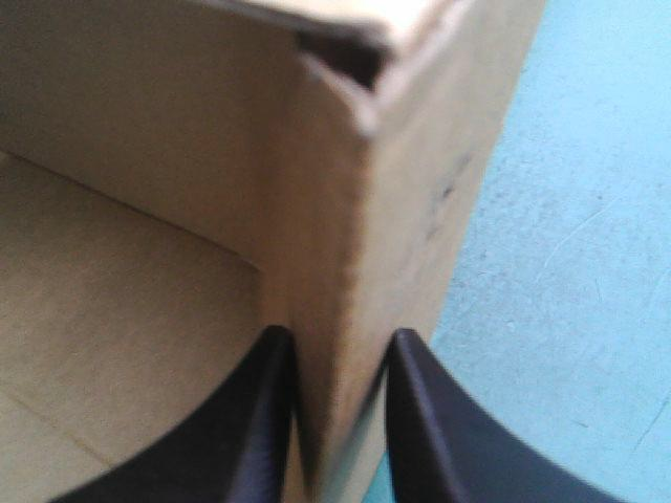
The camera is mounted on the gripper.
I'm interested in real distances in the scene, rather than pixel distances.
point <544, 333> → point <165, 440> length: 0.207 m
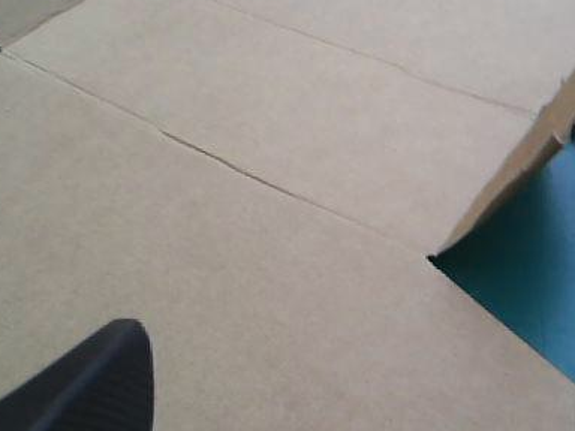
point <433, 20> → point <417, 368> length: 0.209 m
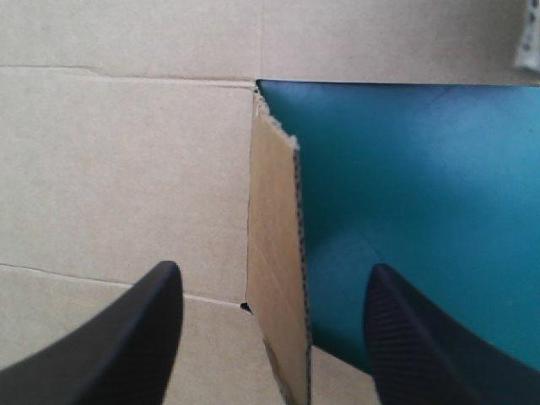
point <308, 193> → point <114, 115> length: 0.098 m
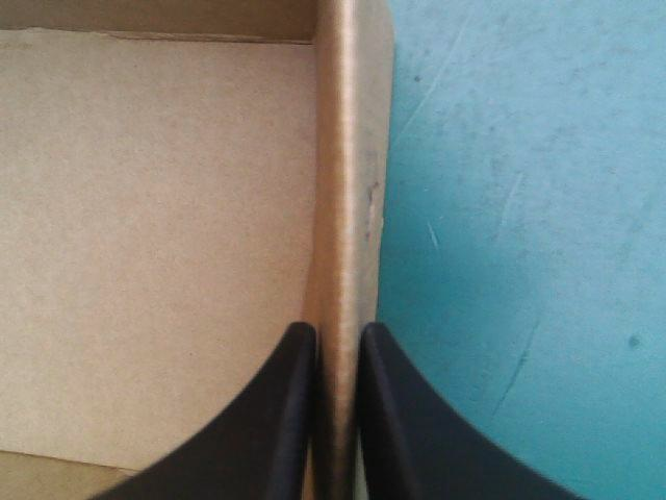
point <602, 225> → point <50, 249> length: 0.201 m
